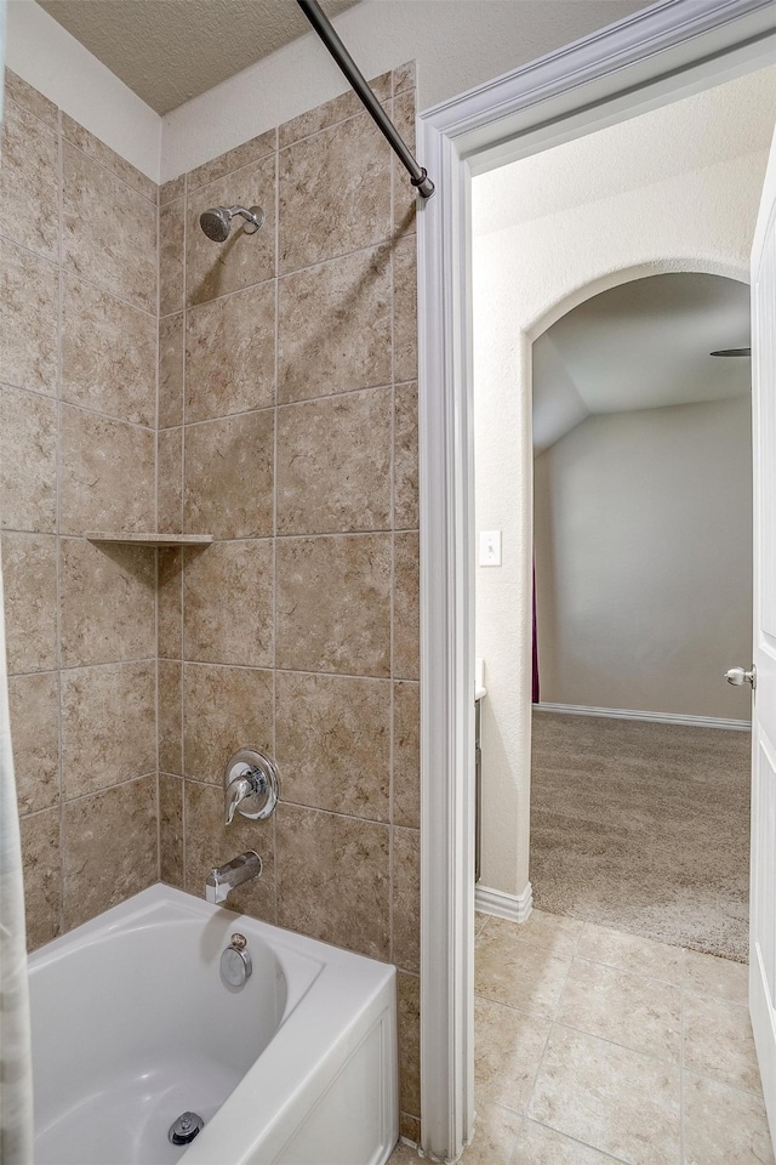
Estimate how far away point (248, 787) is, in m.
1.425
